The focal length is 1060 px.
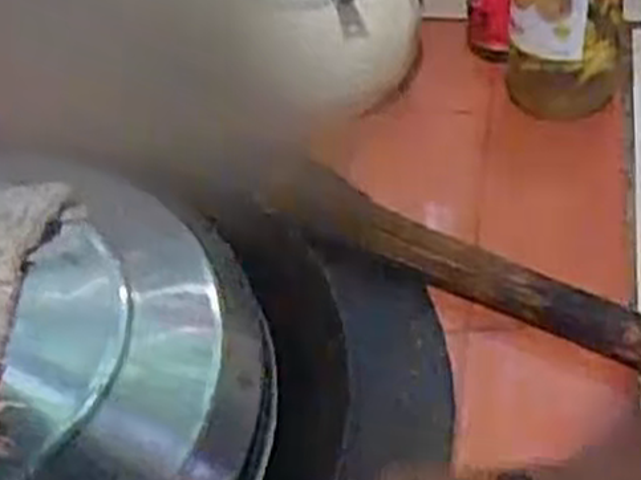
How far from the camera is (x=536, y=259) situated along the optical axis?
79.3 cm

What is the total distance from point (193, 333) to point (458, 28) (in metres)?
0.34

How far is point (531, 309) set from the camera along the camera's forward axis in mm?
637

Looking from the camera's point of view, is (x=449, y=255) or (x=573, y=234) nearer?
(x=449, y=255)

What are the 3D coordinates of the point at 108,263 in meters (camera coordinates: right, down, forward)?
(-0.139, 0.015, 0.693)

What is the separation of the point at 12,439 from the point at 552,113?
1.517ft

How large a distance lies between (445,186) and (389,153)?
0.06 m

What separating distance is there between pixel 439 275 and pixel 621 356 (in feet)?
0.39

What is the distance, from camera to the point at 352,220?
2.224ft

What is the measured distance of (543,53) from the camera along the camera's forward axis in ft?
2.50

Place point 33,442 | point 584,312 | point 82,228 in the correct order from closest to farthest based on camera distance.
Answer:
1. point 33,442
2. point 584,312
3. point 82,228

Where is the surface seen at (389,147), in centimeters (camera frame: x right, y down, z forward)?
(5.7, -7.7, 88.3)

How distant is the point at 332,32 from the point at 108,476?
1.188ft

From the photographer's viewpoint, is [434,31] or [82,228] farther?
[434,31]

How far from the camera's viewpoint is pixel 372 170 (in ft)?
3.00

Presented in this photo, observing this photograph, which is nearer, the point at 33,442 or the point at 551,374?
the point at 33,442

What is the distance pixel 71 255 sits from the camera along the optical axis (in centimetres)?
67.9

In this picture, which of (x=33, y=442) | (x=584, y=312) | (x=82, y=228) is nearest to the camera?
(x=33, y=442)

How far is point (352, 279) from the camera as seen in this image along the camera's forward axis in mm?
673

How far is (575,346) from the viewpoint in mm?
624

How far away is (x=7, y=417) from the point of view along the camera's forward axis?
0.56m

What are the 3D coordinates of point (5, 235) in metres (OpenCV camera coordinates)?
(-0.188, -0.003, 0.633)

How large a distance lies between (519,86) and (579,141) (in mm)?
59
